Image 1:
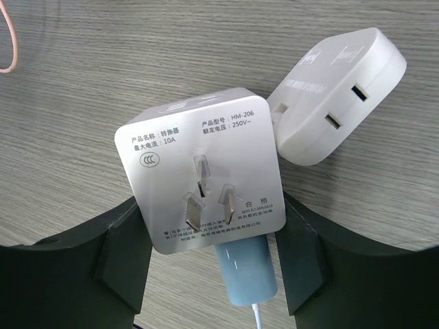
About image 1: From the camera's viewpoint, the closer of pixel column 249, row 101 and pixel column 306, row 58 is pixel column 249, row 101.
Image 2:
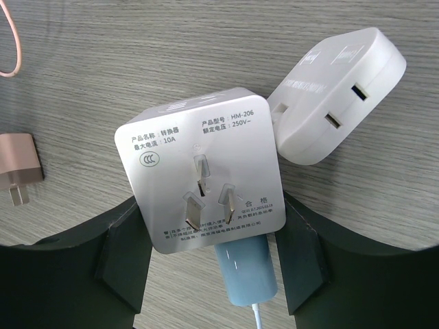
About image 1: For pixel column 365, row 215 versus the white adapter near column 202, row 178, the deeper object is pixel column 365, row 215.
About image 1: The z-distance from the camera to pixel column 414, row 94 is 13.5 centimetres.
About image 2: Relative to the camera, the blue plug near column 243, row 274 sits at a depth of 12.8 centimetres.
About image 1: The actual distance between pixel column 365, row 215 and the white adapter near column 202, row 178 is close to 10.5 centimetres.
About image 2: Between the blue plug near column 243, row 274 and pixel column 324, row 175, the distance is 7.4 centimetres.
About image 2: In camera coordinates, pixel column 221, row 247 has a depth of 12.8 centimetres.
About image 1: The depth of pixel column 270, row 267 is 13.3 centimetres.
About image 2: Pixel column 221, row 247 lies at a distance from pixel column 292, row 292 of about 3.8 centimetres.
